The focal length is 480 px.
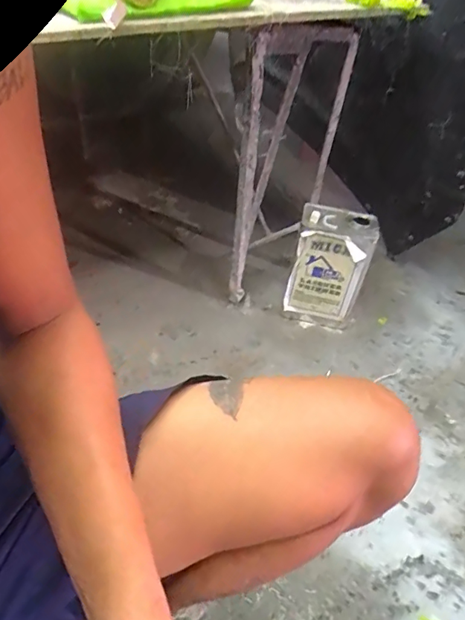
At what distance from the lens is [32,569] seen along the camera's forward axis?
37.0 centimetres

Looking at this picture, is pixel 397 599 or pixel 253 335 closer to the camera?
pixel 397 599

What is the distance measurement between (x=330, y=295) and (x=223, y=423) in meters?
0.685

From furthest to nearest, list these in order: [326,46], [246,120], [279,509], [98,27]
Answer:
1. [326,46]
2. [246,120]
3. [98,27]
4. [279,509]

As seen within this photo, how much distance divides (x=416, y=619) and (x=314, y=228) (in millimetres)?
669

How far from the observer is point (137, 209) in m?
1.410

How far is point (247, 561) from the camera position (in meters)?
0.393

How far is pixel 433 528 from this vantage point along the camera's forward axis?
0.747 m

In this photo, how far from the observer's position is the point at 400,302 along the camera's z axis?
1.164m

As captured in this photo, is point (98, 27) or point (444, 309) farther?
point (444, 309)

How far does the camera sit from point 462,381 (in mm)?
992

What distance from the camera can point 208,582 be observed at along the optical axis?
39.8cm

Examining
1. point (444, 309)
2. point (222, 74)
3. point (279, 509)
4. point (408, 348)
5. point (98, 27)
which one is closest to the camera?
point (279, 509)

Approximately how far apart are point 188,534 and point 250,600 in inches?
13.68

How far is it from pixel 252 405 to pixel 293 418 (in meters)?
0.036

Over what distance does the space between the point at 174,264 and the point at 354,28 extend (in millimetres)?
645

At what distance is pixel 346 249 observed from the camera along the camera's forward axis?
954mm

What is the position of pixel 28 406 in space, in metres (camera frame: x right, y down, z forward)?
(-0.145, 0.068, 0.341)

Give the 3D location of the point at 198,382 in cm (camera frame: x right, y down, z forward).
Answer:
(-3.0, 6.5, 43.1)

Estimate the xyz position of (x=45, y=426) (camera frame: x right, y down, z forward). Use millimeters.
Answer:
(-129, 80, 331)

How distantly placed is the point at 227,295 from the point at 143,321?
204mm

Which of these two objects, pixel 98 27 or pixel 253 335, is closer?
pixel 98 27

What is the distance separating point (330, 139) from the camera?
104.9 cm
